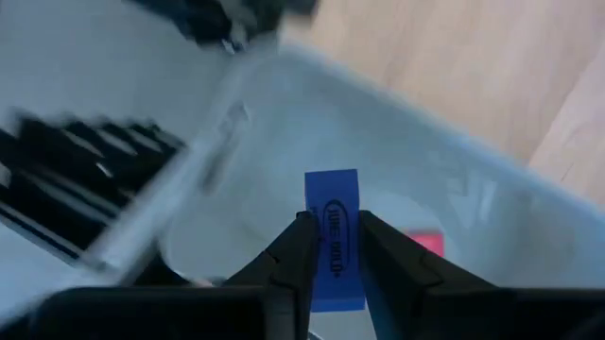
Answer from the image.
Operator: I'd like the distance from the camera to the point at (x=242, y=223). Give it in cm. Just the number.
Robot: 24.3
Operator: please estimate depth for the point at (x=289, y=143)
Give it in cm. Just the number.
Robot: 22.5
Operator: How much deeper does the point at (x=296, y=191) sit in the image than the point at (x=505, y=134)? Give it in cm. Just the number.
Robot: 3.9
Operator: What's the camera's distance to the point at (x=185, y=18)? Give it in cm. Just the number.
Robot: 23.2
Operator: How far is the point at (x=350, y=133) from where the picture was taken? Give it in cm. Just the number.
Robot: 21.3
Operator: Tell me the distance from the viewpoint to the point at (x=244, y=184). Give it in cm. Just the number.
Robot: 23.8
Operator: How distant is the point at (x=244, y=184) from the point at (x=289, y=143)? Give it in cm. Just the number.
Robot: 4.9
